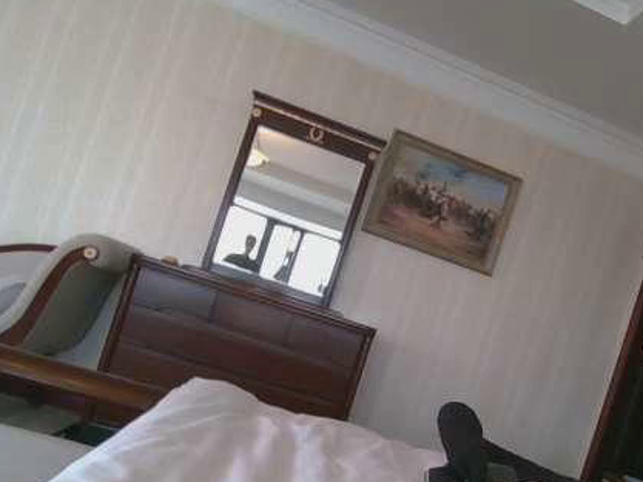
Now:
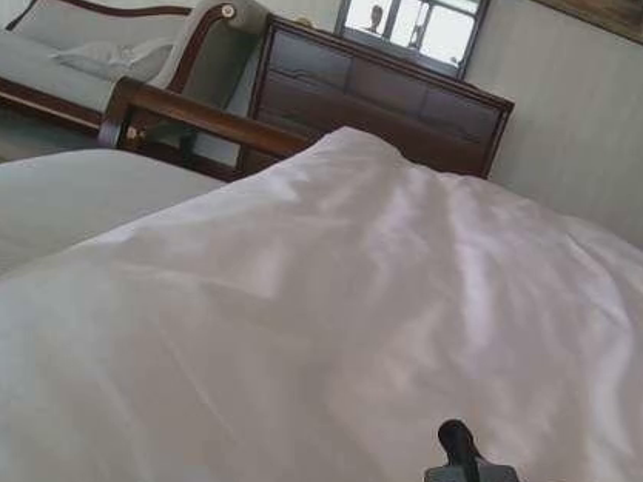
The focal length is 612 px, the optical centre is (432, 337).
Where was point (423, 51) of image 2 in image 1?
[290, 281]
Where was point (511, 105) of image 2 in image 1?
[373, 331]
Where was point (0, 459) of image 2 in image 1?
out of view
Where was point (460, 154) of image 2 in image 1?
[325, 378]
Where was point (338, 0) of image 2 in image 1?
[207, 235]
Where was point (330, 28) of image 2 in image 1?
[198, 262]
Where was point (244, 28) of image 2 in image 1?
[106, 267]
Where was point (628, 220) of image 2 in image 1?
[493, 430]
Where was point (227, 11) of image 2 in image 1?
[89, 253]
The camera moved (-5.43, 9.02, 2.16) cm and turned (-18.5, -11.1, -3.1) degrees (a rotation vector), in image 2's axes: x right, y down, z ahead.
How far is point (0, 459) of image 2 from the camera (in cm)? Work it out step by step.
In image 1: out of view, so can't triangulate
Depth by eye ≈ 15.6 cm
